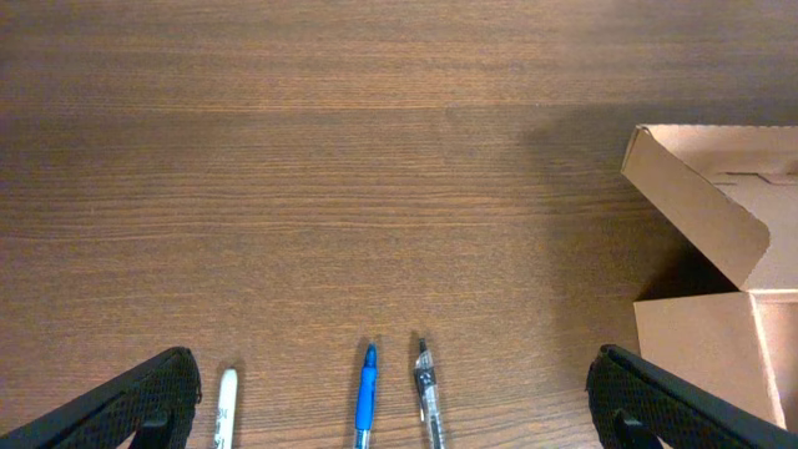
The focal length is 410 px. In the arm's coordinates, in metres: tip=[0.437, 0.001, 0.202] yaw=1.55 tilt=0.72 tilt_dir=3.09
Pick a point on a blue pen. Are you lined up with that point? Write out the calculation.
Blue pen: at (365, 393)
Spot straight below the gripper: (389, 345)
Offset right in the image ~ -0.016 m
Offset up in the image ~ -0.032 m
Image right, in the arm's axes = (cos(yaw), sin(yaw)) = (cos(1.55), sin(1.55)) = (0.021, 1.000)
Image up, in the arm's axes = (-sin(yaw), cos(yaw)) = (-1.000, 0.021)
Move = offset right * image right + offset up * image up = -0.016 * (0.021, 1.000) + (-0.032) * (-1.000, 0.021) = (0.032, -0.017) m
New position = tip + move = (0.437, 0.001) + (0.032, -0.017) = (0.469, -0.016) m
Length of the move = sqrt(0.032**2 + (-0.017)**2) = 0.036 m
Lined up (within 0.02 m)? 0.036 >= 0.02, so no
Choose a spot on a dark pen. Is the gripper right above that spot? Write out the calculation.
Dark pen: at (428, 389)
Spot straight below the gripper: (389, 345)
Offset right in the image ~ 0.028 m
Offset up in the image ~ -0.030 m
Image right, in the arm's axes = (cos(yaw), sin(yaw)) = (cos(1.55), sin(1.55)) = (0.021, 1.000)
Image up, in the arm's axes = (-sin(yaw), cos(yaw)) = (-1.000, 0.021)
Move = offset right * image right + offset up * image up = 0.028 * (0.021, 1.000) + (-0.030) * (-1.000, 0.021) = (0.031, 0.027) m
New position = tip + move = (0.437, 0.001) + (0.031, 0.027) = (0.468, 0.028) m
Length of the move = sqrt(0.031**2 + 0.027**2) = 0.041 m
Lined up (within 0.02 m)? 0.041 >= 0.02, so no
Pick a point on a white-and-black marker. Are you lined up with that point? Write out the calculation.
White-and-black marker: at (226, 398)
Spot straight below the gripper: (389, 345)
Offset right in the image ~ -0.112 m
Offset up in the image ~ -0.036 m
Image right, in the arm's axes = (cos(yaw), sin(yaw)) = (cos(1.55), sin(1.55)) = (0.021, 1.000)
Image up, in the arm's axes = (-sin(yaw), cos(yaw)) = (-1.000, 0.021)
Move = offset right * image right + offset up * image up = -0.112 * (0.021, 1.000) + (-0.036) * (-1.000, 0.021) = (0.034, -0.113) m
New position = tip + move = (0.437, 0.001) + (0.034, -0.113) = (0.471, -0.112) m
Length of the move = sqrt(0.034**2 + (-0.113)**2) = 0.118 m
Lined up (within 0.02 m)? 0.118 >= 0.02, so no
